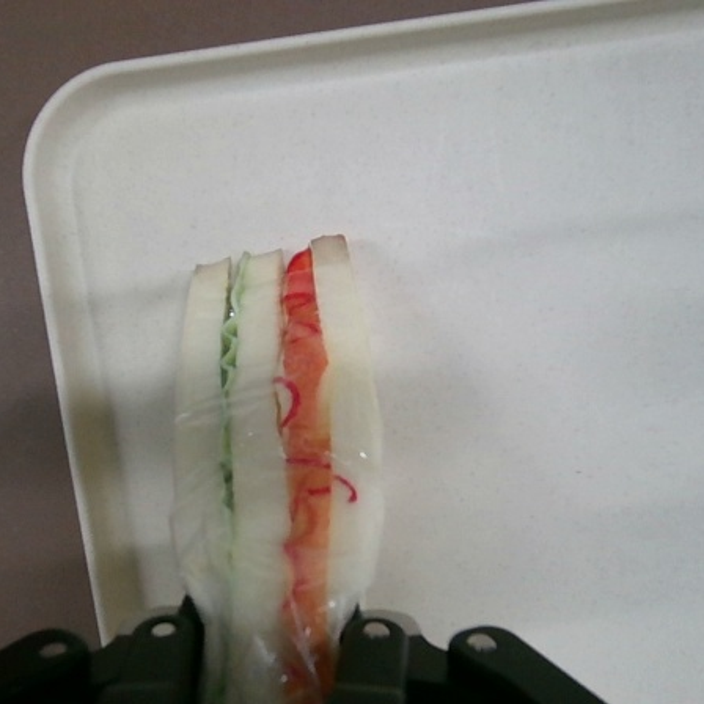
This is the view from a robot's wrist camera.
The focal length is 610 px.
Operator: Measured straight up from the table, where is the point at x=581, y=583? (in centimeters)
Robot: 0.0
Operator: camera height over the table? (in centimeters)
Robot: 20.1
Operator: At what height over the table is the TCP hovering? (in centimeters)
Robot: 4.3
